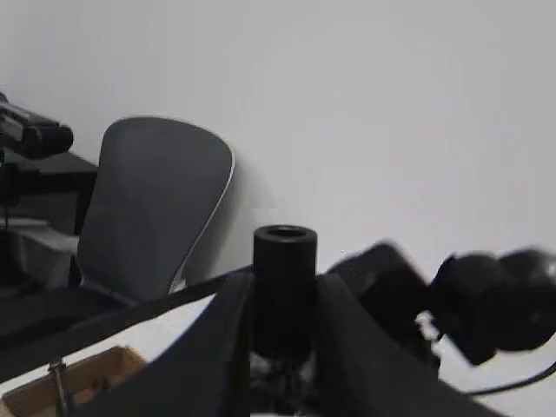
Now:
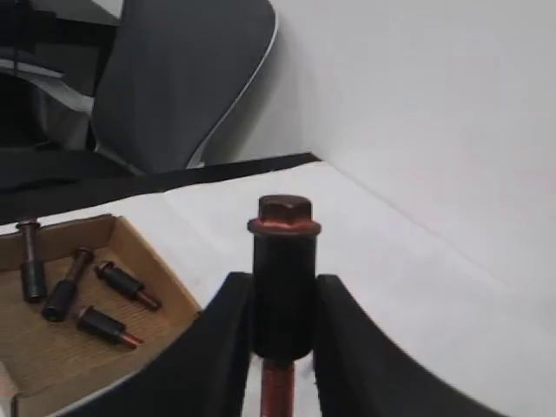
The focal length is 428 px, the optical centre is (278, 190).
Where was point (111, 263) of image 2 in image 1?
hidden
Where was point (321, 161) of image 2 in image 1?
hidden
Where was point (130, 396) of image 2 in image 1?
on the gripper
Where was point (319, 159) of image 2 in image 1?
hidden
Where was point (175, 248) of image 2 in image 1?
hidden
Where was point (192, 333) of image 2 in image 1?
on the gripper
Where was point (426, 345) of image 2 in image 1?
hidden
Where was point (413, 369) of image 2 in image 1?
on the gripper
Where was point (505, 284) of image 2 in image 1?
hidden
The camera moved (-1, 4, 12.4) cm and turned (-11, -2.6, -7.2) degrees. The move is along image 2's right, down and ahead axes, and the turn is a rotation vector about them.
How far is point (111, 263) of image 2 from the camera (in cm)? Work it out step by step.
Match in image 1: hidden, so can't triangulate
Estimated depth ≈ 42.9 cm
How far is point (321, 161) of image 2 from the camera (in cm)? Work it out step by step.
Match in image 1: hidden, so can't triangulate
Estimated depth ≈ 86.8 cm
